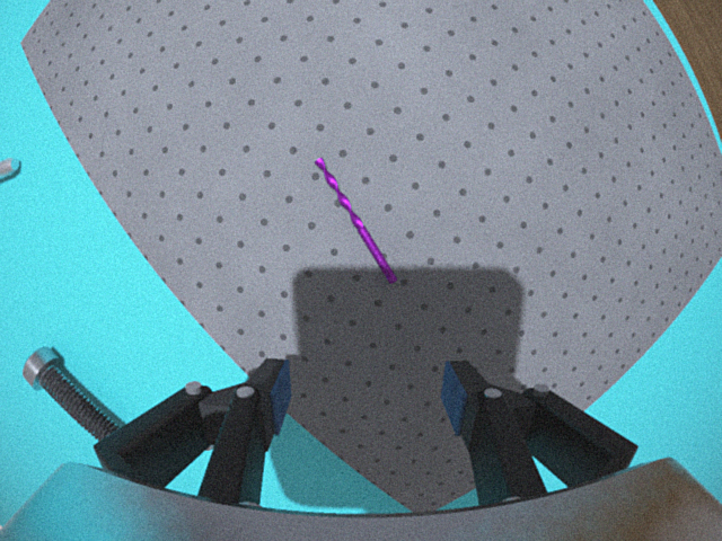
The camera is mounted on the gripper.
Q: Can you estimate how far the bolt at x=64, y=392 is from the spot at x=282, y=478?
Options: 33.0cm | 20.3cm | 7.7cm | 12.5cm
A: 12.5cm
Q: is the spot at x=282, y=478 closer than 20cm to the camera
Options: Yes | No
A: Yes
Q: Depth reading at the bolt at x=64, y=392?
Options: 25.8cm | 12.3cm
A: 12.3cm
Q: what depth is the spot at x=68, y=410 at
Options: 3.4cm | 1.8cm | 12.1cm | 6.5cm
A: 12.1cm
